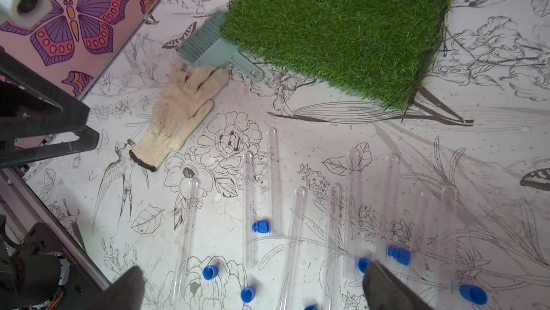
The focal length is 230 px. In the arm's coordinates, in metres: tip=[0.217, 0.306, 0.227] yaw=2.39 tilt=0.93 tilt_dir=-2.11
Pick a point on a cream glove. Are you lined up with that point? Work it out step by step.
Cream glove: at (181, 108)
Where the gripper would land, going straight down: (302, 269)
Error right in the image: about -0.188 m
Error up in the image: about 0.235 m
Image right, in the arm's axes = (cos(yaw), sin(yaw)) = (cos(2.39), sin(2.39)) = (-0.731, 0.683)
Image up, in the arm's axes = (-sin(yaw), cos(yaw)) = (-0.683, -0.731)
Move = error right * image right + error up * image up = -0.188 * (-0.731, 0.683) + 0.235 * (-0.683, -0.731) = (-0.023, -0.300) m
Target = tip + move = (0.217, 0.306) + (-0.023, -0.300) = (0.194, 0.006) m
Distance to move = sqrt((-0.023)^2 + (-0.300)^2) = 0.301 m
Lined up (within 0.02 m)? 0.301 >= 0.02, so no
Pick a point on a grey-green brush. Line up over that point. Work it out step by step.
Grey-green brush: at (216, 47)
Where the gripper would land, going straight down: (302, 269)
Error right in the image: about -0.133 m
Error up in the image: about 0.359 m
Image right, in the arm's axes = (cos(yaw), sin(yaw)) = (cos(2.39), sin(2.39)) = (-0.731, 0.683)
Image up, in the arm's axes = (-sin(yaw), cos(yaw)) = (-0.683, -0.731)
Move = error right * image right + error up * image up = -0.133 * (-0.731, 0.683) + 0.359 * (-0.683, -0.731) = (-0.148, -0.353) m
Target = tip + move = (0.217, 0.306) + (-0.148, -0.353) = (0.069, -0.047) m
Distance to move = sqrt((-0.148)^2 + (-0.353)^2) = 0.383 m
Already lined up (within 0.02 m)? 0.383 >= 0.02, so no
